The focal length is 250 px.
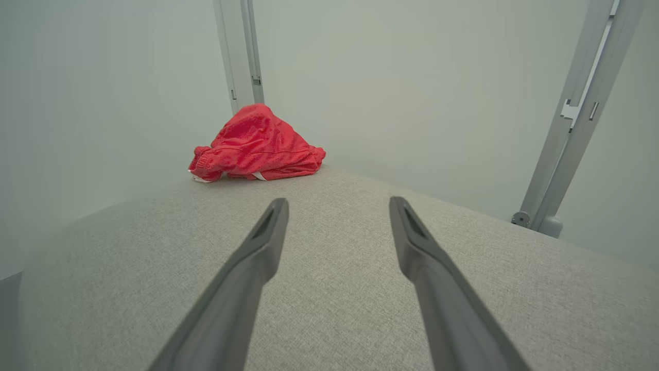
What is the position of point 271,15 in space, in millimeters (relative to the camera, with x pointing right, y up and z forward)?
(-206, 603, 893)

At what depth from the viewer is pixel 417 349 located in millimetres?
195

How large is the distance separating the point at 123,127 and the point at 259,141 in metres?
0.586

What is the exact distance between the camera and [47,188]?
2.158 feet

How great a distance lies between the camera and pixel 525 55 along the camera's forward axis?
1.681ft

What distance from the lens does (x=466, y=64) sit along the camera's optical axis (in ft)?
1.914

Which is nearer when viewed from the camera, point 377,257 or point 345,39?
point 377,257

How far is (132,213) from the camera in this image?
1.311 feet

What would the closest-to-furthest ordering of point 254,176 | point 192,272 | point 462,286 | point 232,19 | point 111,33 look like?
point 462,286 → point 192,272 → point 254,176 → point 111,33 → point 232,19

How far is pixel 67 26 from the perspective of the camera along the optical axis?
60.2cm

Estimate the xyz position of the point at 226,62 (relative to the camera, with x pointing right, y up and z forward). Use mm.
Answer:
(-386, 459, 944)

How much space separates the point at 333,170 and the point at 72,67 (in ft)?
2.448

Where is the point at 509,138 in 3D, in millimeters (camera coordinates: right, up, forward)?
(420, 106, 582)

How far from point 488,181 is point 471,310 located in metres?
0.692

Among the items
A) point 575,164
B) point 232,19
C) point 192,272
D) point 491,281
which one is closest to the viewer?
point 491,281

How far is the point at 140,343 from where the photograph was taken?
8.43 inches

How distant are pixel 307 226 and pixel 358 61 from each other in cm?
60.0

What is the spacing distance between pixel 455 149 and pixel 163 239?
66.6 cm

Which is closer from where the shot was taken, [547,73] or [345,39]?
[547,73]

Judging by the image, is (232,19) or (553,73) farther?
(232,19)

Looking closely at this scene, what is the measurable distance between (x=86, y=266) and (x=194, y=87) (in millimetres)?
749

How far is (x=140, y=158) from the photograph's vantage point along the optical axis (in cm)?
81.3

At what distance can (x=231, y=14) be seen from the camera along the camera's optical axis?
0.912m
